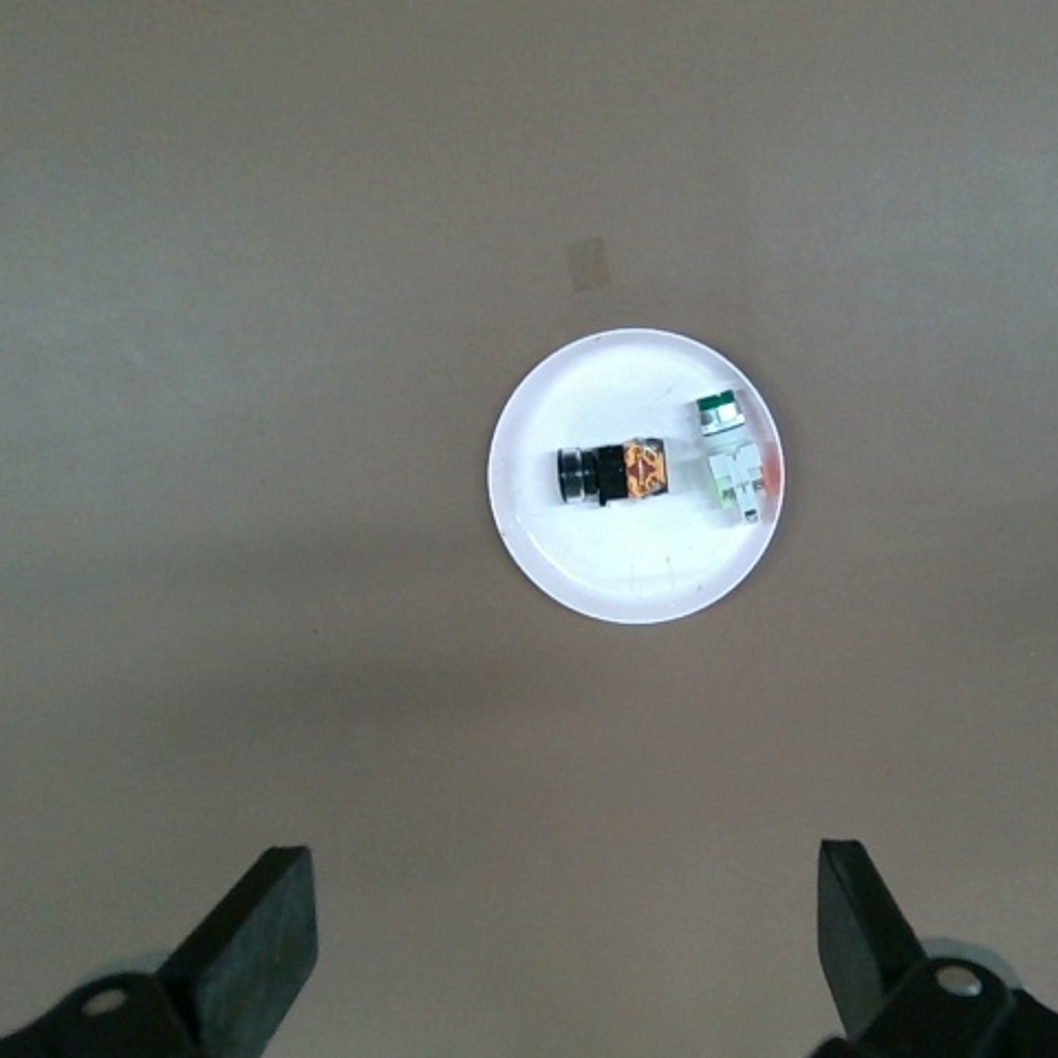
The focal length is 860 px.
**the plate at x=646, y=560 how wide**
Around 7.2 in across.

